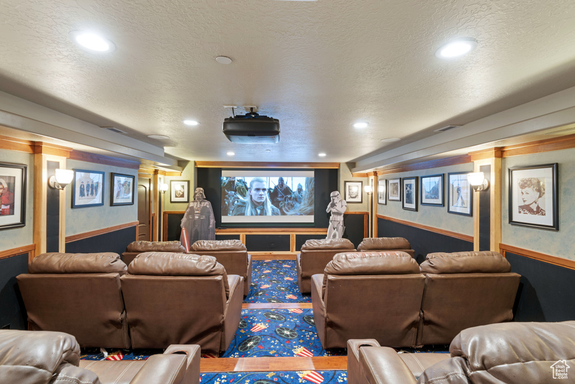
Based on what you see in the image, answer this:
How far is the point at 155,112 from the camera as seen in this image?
2543mm

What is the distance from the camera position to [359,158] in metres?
6.41

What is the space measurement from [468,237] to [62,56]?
466 cm

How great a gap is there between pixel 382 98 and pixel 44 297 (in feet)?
10.9

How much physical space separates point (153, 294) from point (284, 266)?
154 inches

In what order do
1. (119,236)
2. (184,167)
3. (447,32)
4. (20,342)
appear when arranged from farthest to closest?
1. (184,167)
2. (119,236)
3. (447,32)
4. (20,342)

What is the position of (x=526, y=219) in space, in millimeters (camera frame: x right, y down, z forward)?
(2605, 297, 2775)

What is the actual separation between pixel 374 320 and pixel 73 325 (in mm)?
2634

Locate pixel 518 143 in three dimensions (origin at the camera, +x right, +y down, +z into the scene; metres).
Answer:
(2.42, -0.51, 2.67)

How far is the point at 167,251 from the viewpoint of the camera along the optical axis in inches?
137

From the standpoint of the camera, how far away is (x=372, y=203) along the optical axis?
706 centimetres

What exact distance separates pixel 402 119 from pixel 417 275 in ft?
5.25

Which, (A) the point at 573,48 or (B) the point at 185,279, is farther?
(B) the point at 185,279

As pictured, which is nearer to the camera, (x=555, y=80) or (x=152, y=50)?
(x=152, y=50)

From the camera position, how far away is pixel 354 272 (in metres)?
2.16

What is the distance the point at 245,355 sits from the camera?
92.9 inches

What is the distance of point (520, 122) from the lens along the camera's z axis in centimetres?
224

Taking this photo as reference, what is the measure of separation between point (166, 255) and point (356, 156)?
4.68 m

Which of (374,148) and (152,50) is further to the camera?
(374,148)

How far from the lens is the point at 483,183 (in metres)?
3.25

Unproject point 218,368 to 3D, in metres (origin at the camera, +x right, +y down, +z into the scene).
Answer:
(-0.57, 1.47, 2.12)

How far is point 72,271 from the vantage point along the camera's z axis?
214 cm

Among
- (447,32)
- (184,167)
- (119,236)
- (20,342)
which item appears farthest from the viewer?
(184,167)
